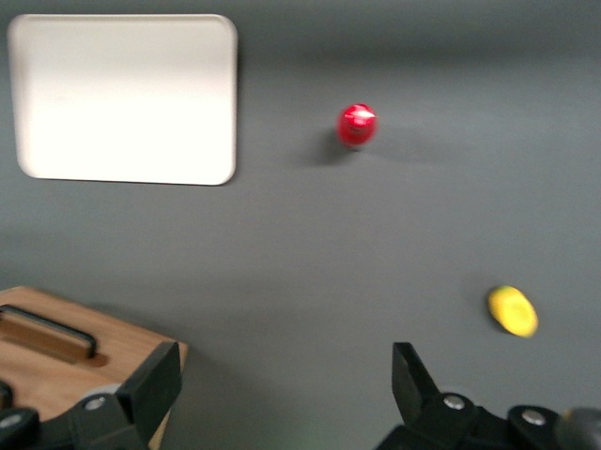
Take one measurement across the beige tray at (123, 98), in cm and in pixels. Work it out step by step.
True span ≈ 40.0 cm
Edges: (12, 99), (237, 99)
Span in pixels = 237 − 12 = 225 px
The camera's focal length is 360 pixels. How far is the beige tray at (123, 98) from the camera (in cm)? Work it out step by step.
Distance = focal length × true span / span in pixels = 360 × 40.0 / 225 = 64.0 cm
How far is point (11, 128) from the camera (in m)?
0.633
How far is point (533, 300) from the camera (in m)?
0.595
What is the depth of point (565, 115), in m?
0.556
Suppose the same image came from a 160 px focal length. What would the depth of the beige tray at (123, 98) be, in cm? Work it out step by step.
Distance = focal length × true span / span in pixels = 160 × 40.0 / 225 = 28.4 cm
